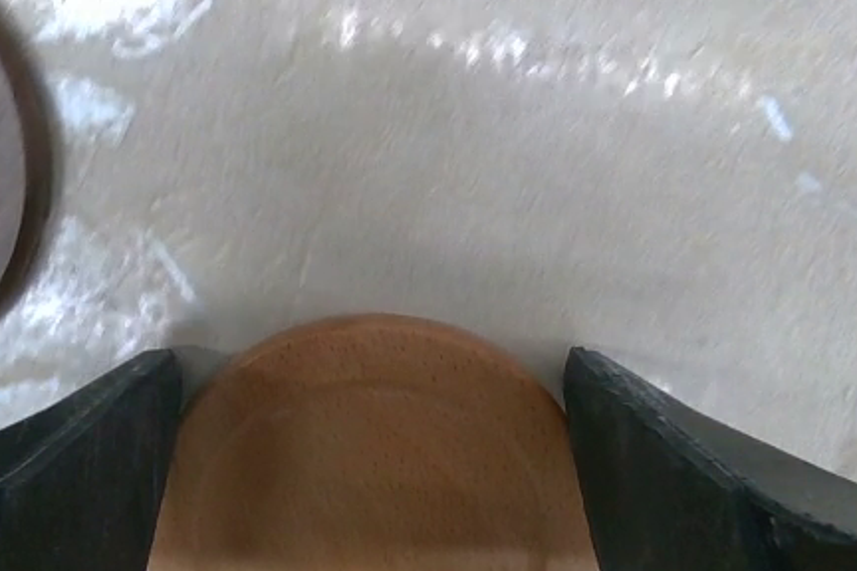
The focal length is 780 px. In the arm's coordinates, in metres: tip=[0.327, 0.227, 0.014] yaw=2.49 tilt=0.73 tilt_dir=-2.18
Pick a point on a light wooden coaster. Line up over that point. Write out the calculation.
Light wooden coaster: pixel (373, 566)
Going straight down, the gripper lands at: (371, 369)
Offset right in the picture: about 0.001 m
Offset up in the picture: about -0.037 m
Picture right, in the arm's axes = (cos(yaw), sin(yaw)) = (cos(2.49), sin(2.49)) = (-0.795, 0.606)
Picture up, in the arm's axes = (-sin(yaw), cos(yaw)) = (-0.606, -0.795)
Move = offset right * picture right + offset up * picture up = 0.001 * (-0.795, 0.606) + (-0.037) * (-0.606, -0.795) = (0.022, 0.030) m
Target = tip + move = (0.327, 0.227) + (0.022, 0.030) = (0.349, 0.257) m
Distance to move = sqrt(0.022^2 + 0.030^2) = 0.037 m
Lined up before the move (within 0.02 m)? 0.037 >= 0.02, so no
